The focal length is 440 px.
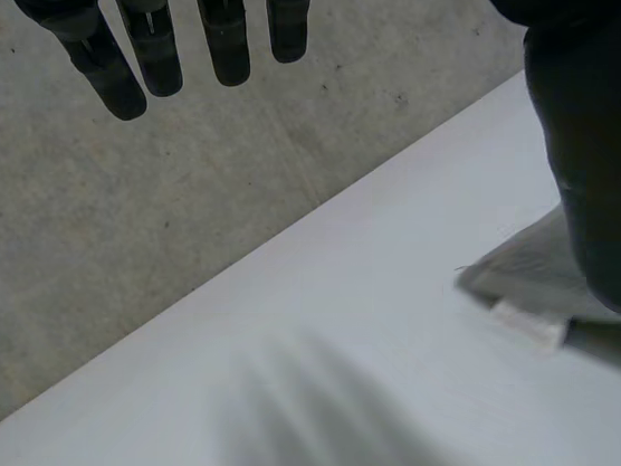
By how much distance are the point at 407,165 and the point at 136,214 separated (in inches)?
15.08

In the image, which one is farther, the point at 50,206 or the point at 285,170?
the point at 285,170

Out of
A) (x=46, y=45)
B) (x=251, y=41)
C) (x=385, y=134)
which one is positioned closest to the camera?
(x=46, y=45)

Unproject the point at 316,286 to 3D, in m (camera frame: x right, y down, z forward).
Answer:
(0.006, 0.052, 0.431)

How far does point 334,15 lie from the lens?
25.98 inches

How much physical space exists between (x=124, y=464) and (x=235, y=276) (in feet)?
0.923

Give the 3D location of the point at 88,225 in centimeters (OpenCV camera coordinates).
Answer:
(-29.0, -1.0, 56.6)

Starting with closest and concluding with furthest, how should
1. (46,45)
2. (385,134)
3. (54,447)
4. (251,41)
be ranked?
(54,447) → (46,45) → (251,41) → (385,134)

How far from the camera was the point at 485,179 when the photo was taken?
0.452 metres

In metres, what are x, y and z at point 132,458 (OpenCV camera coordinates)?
(-0.136, 0.173, 0.332)

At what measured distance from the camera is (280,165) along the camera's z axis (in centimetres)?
65.7

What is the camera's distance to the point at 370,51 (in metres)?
0.691

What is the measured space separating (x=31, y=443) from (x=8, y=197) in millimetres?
286

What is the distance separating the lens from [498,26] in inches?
30.83

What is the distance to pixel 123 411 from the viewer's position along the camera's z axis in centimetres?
40.3

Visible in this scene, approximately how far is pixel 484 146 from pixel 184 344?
419mm

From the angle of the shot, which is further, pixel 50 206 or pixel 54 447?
pixel 50 206

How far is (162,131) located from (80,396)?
342mm

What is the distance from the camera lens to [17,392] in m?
0.556

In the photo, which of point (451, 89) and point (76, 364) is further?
point (451, 89)

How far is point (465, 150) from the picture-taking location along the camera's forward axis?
55.9cm

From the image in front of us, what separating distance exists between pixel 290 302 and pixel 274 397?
0.126 m

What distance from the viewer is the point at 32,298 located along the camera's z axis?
551 mm
